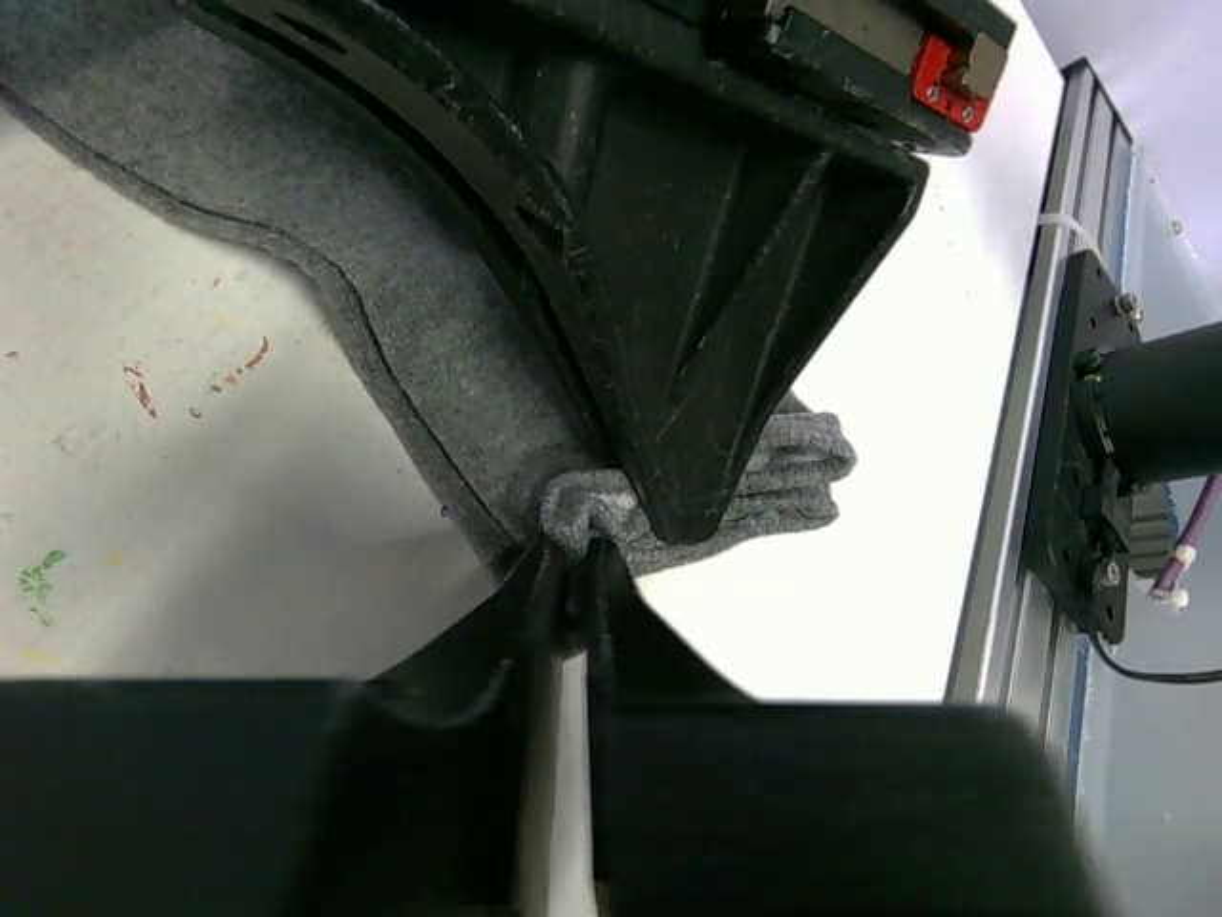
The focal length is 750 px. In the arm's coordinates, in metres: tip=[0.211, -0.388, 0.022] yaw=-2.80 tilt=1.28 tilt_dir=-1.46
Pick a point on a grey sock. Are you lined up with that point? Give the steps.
Grey sock: pixel (197, 128)
Where the gripper would land if lowered straight down: (547, 560)
Error right in the image ≈ -0.079 m
Error up in the image ≈ 0.064 m
Image right, in the arm's axes = (cos(yaw), sin(yaw)) = (cos(-2.80), sin(-2.80)) = (-0.942, -0.335)
Image up, in the arm's axes = (-sin(yaw), cos(yaw)) = (0.335, -0.942)
Move = error right · image right + error up · image up = -0.079 · (-0.942, -0.335) + 0.064 · (0.335, -0.942) = (0.096, -0.034) m
New position = tip + move = (0.211, -0.388) + (0.096, -0.034) = (0.307, -0.422) m
Length of the move = √(0.096² + (-0.034)²) = 0.102 m
Lined up (within 0.02 m)? 0.102 ≥ 0.02, so no
